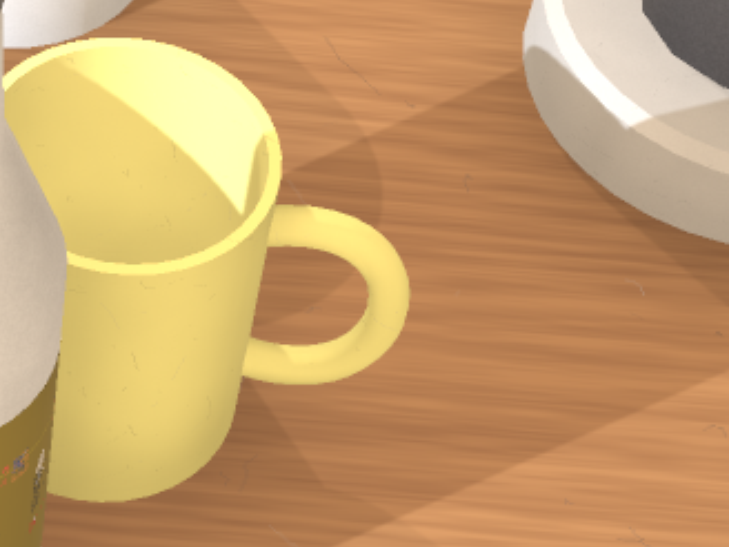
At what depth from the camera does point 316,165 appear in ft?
2.22

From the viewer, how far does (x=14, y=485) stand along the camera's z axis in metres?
0.49

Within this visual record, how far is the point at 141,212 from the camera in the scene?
0.61m

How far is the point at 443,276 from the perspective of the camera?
0.66 m

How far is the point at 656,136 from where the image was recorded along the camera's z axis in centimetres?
66.0
